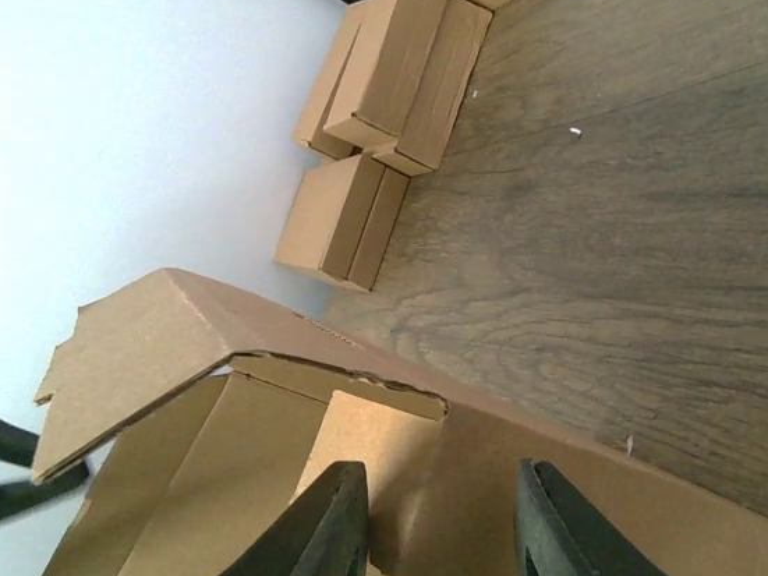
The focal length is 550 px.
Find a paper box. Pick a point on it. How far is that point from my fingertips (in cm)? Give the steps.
Where the fingertips would meet: pixel (441, 493), depth: about 9.5 cm
Paper box: pixel (414, 154), depth: about 55.4 cm
Ahead = object depth - fingertip depth = 55.4 - 9.5 = 45.9 cm
Right of the fingertips: about -1.9 cm
Down from the fingertips: about -18.0 cm
Total distance = sqrt(ahead^2 + right^2 + down^2) = sqrt(45.9^2 + (-1.9)^2 + (-18.0)^2) = 49.3 cm
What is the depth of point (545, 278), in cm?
37.9
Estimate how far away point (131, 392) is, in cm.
8.6
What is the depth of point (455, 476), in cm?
9.5
